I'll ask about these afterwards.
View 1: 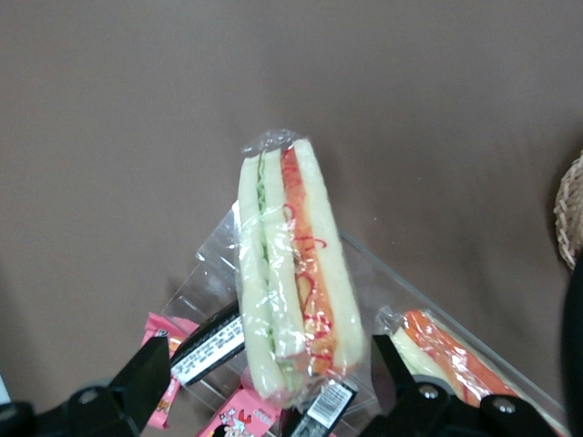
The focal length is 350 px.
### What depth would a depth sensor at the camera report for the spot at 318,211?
18.8 cm.

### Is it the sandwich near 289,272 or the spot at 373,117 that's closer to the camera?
The sandwich near 289,272.

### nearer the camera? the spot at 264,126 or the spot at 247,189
The spot at 247,189.

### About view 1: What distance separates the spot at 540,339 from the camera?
39.2 cm.

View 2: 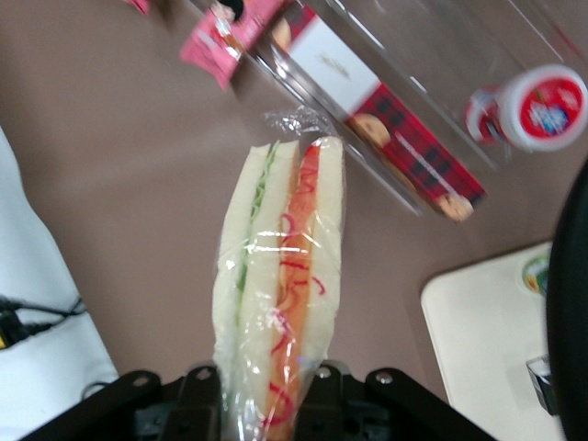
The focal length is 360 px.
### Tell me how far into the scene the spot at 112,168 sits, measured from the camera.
44.1 cm.

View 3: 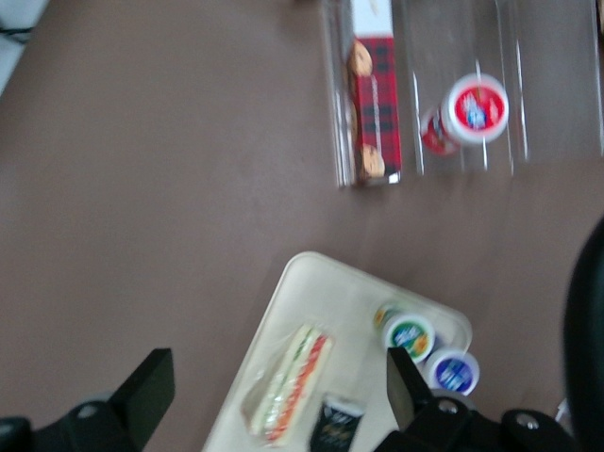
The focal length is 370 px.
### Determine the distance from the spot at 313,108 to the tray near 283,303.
26.3 cm.

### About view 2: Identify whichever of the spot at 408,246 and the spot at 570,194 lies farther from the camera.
The spot at 408,246.

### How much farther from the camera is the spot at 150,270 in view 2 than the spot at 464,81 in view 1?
10.1 cm.

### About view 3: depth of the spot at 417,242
49.0 cm.

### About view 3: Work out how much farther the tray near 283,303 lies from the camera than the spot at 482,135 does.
17.3 cm.

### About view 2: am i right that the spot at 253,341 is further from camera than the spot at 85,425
Yes.

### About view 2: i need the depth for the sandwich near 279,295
11.4 cm.

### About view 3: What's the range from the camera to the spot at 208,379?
49.2 cm.

